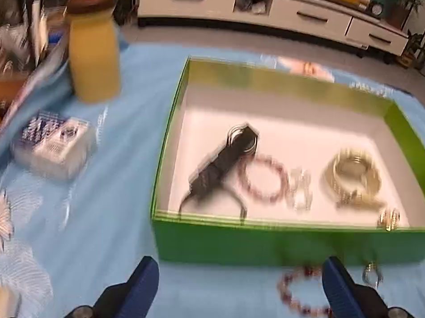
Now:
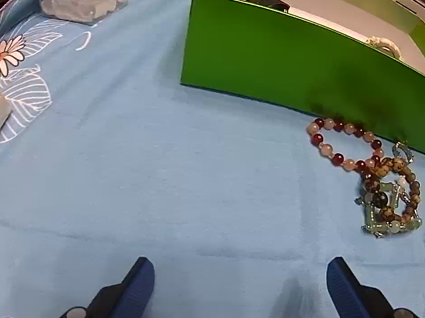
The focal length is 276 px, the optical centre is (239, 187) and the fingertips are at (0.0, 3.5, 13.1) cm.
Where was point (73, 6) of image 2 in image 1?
[45, 165]
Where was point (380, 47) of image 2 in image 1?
[350, 162]
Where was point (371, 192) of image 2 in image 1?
out of view
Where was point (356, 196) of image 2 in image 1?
out of view
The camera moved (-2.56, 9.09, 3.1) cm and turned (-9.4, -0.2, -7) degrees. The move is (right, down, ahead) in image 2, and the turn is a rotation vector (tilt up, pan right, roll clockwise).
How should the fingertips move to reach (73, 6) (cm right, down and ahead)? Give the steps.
Same point in image 1: (45, 165)
Lens distortion: too large to triangulate
Depth ~ 18.1 cm
Right of the camera ~ -15.7 cm
Down from the camera ~ -17.2 cm
Offset = (right, down, depth) - fingertips = (-15.7, -17.2, 18.1) - (0.0, 3.5, 13.1) = (-15.7, -20.7, 5.0) cm
If I closed now, would that point be between the fingertips? no
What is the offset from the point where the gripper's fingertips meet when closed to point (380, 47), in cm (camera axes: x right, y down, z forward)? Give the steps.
Same point in image 1: (350, 162)
Lens distortion: too large to triangulate
Depth ~ 24.2 cm
Right of the camera ~ 15.2 cm
Down from the camera ~ -15.3 cm
Offset = (right, down, depth) - fingertips = (15.2, -15.3, 24.2) - (0.0, 3.5, 13.1) = (15.2, -18.8, 11.1) cm
If I closed now, would that point be between the fingertips? no
